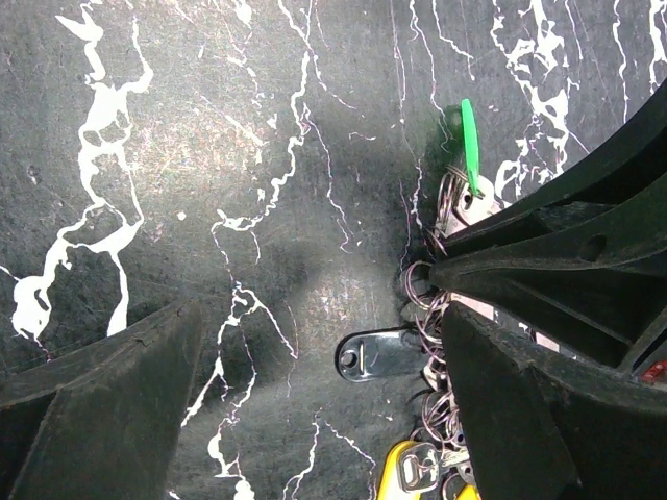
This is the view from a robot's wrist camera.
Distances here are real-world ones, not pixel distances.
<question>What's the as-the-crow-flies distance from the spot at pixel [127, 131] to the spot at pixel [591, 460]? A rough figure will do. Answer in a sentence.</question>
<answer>It comes to 16cm.</answer>
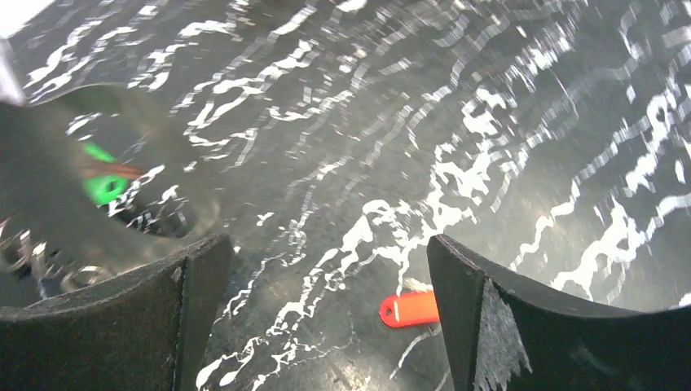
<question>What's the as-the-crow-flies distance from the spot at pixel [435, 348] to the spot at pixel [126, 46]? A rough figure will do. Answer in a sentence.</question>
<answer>It comes to 48cm.</answer>
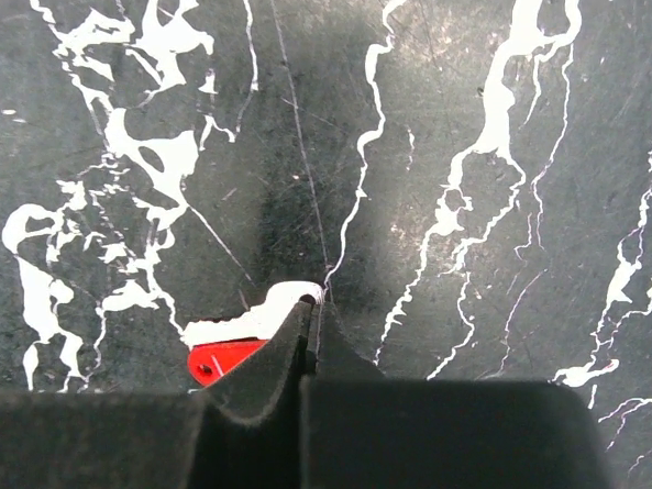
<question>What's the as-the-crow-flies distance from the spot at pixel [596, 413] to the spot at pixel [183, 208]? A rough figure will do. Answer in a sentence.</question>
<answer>It comes to 17cm.</answer>
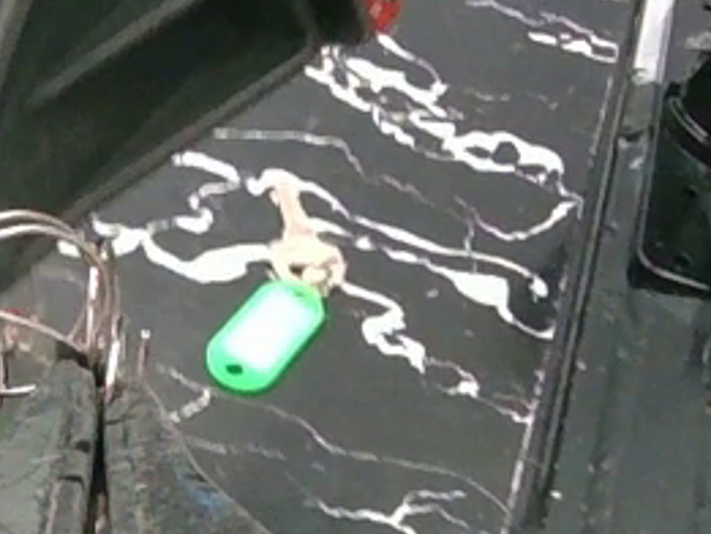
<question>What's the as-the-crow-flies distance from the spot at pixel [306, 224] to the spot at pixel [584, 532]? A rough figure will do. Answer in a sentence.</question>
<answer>It comes to 13cm.</answer>
